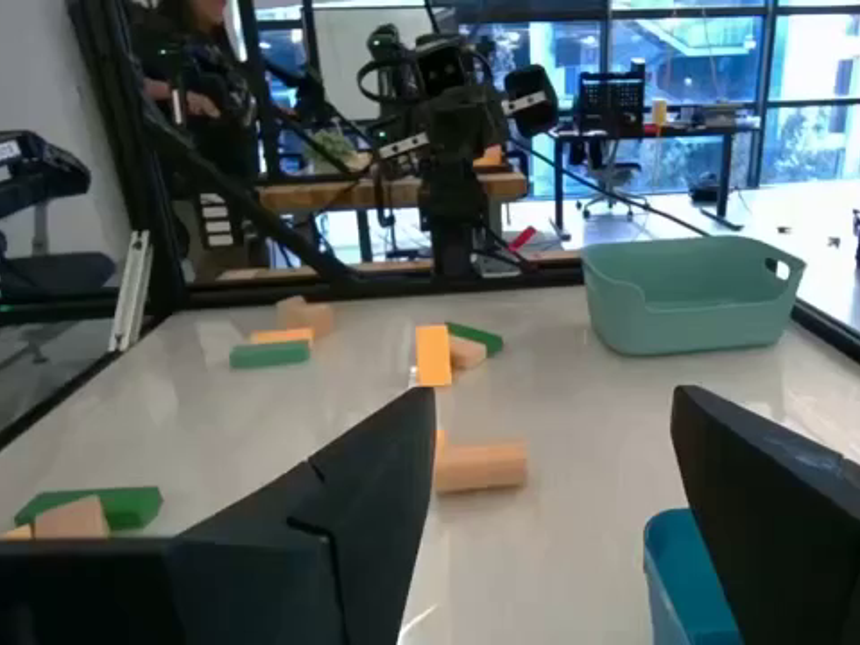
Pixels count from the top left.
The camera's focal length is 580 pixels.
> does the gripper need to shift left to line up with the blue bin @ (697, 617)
No.
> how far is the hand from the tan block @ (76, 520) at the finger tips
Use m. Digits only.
0.339
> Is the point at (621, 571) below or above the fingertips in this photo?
Below.
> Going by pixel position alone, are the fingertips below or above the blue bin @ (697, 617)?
Above.
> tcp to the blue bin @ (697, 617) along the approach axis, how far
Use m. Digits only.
0.105
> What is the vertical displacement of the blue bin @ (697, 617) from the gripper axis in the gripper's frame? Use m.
down 0.167
